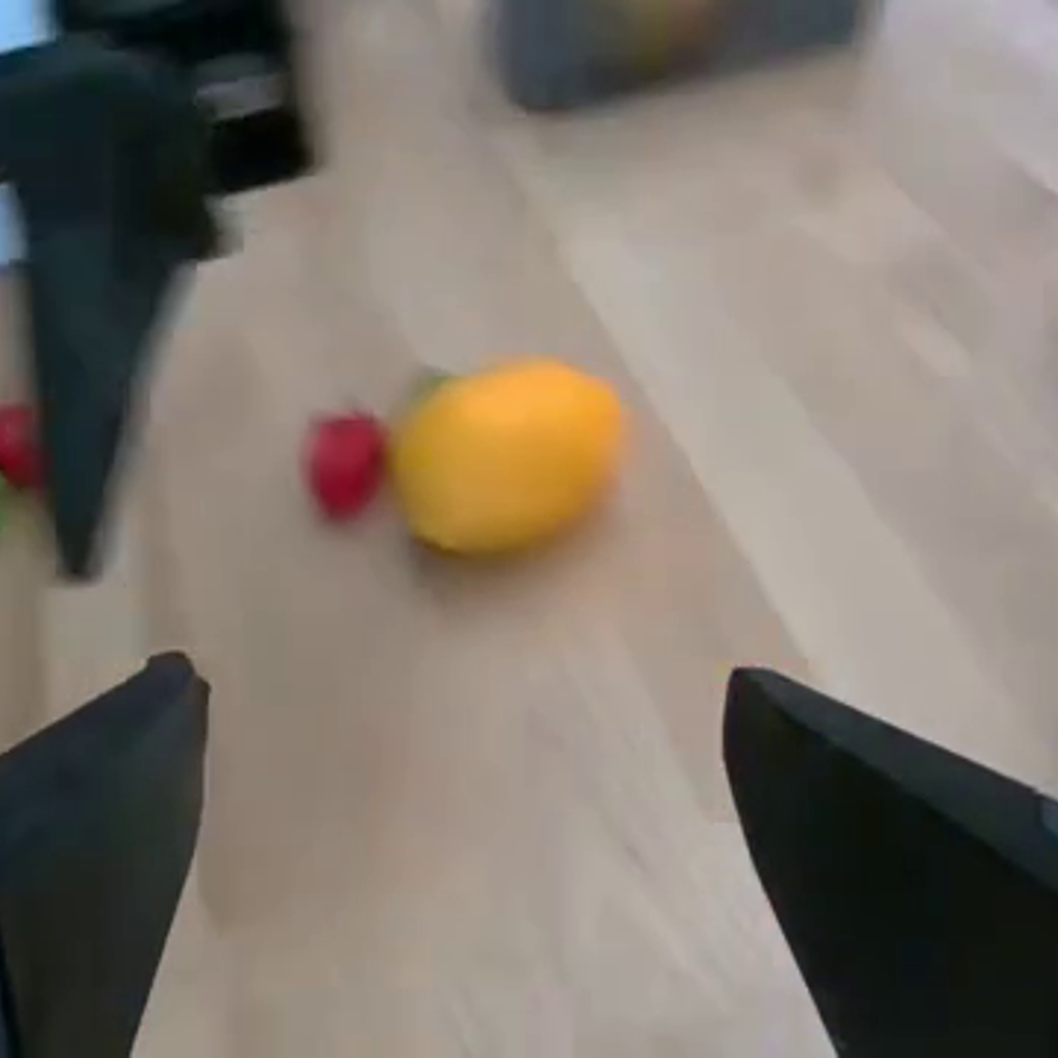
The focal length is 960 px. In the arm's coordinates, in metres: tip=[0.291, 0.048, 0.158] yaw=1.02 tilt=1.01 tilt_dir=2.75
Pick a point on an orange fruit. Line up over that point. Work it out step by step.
Orange fruit: at (509, 456)
Spot straight below the gripper: (591, 988)
Gap right in the image ≈ -0.005 m
Gap up in the image ≈ 0.140 m
Image right, in the arm's axes = (cos(yaw), sin(yaw)) = (cos(1.02), sin(1.02)) = (0.523, 0.852)
Image up, in the arm's axes = (-sin(yaw), cos(yaw)) = (-0.852, 0.523)
Move = gap right · image right + gap up · image up = -0.005 · (0.523, 0.852) + 0.140 · (-0.852, 0.523) = (-0.122, 0.069) m
New position = tip + move = (0.291, 0.048) + (-0.122, 0.069) = (0.169, 0.117) m
Distance to move = √((-0.122)² + 0.069²) = 0.140 m
Lined up already (within 0.02 m)? 0.140 ≥ 0.02, so no
